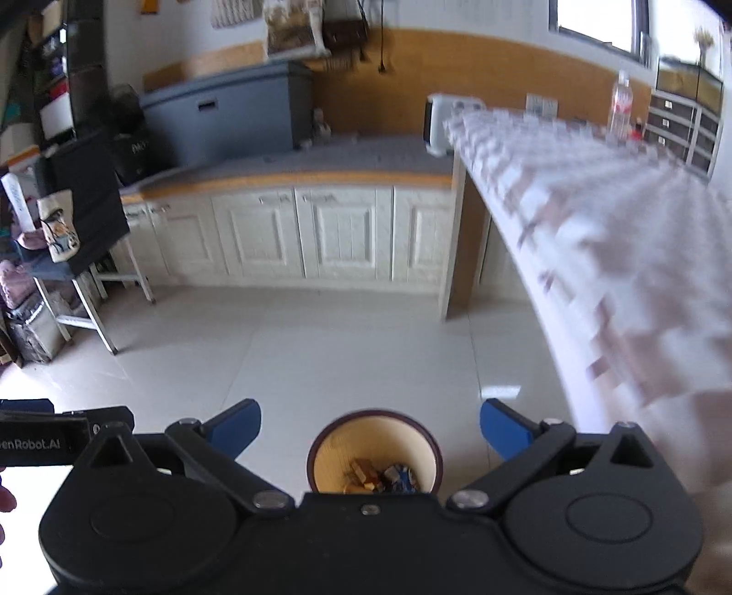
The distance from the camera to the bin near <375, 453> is 717mm.
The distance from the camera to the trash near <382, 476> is 701mm.
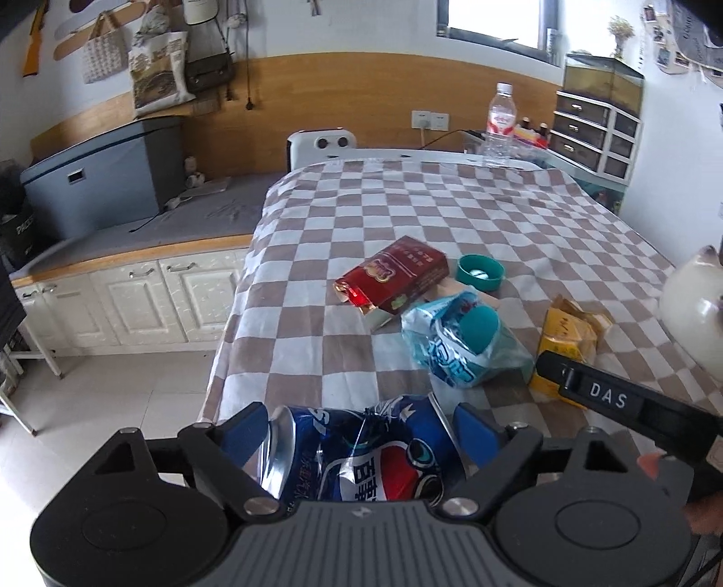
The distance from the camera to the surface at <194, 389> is 1113mm.
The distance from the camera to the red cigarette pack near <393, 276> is 265mm.
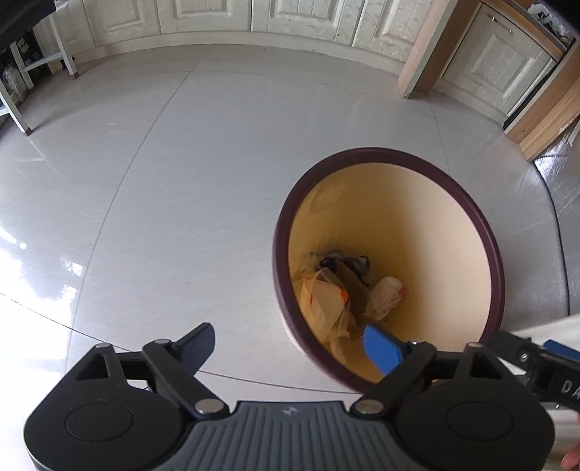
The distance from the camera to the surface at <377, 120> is 628mm.
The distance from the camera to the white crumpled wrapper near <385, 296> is 409mm.
